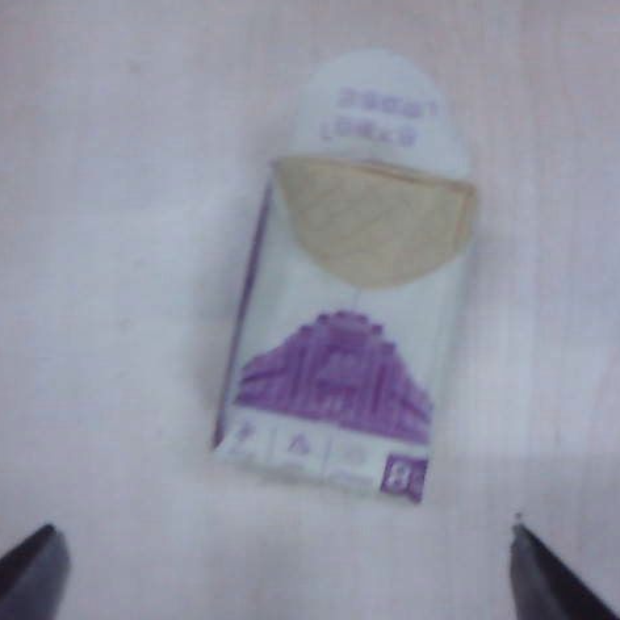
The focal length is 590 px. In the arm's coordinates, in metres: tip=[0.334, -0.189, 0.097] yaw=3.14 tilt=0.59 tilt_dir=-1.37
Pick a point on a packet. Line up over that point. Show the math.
Packet: at (343, 357)
Going straight down, the gripper lands at: (325, 483)
Error right in the picture ≈ 0.004 m
Error up in the picture ≈ 0.029 m
Picture right, in the arm's axes = (cos(yaw), sin(yaw)) = (cos(3.14), sin(3.14)) = (-1.000, 0.002)
Picture up, in the arm's axes = (-sin(yaw), cos(yaw)) = (-0.002, -1.000)
Move = error right × picture right + error up × picture up = 0.004 × (-1.000, 0.002) + 0.029 × (-0.002, -1.000) = (-0.004, -0.029) m
Target = tip + move = (0.334, -0.189) + (-0.004, -0.029) = (0.330, -0.218) m
Length of the move = √((-0.004)² + (-0.029)²) = 0.029 m
Lined up before the move (within 0.02 m)? 0.029 ≥ 0.02, so no
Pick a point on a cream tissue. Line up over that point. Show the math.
Cream tissue: at (376, 233)
Going straight down, the gripper lands at: (325, 483)
Error right in the picture ≈ 0.011 m
Error up in the picture ≈ 0.059 m
Picture right, in the arm's axes = (cos(yaw), sin(yaw)) = (cos(3.14), sin(3.14)) = (-1.000, 0.002)
Picture up, in the arm's axes = (-sin(yaw), cos(yaw)) = (-0.002, -1.000)
Move = error right × picture right + error up × picture up = 0.011 × (-1.000, 0.002) + 0.059 × (-0.002, -1.000) = (-0.011, -0.059) m
Target = tip + move = (0.334, -0.189) + (-0.011, -0.059) = (0.323, -0.248) m
Length of the move = √((-0.011)² + (-0.059)²) = 0.060 m
Lined up before the move (within 0.02 m)? 0.060 ≥ 0.02, so no
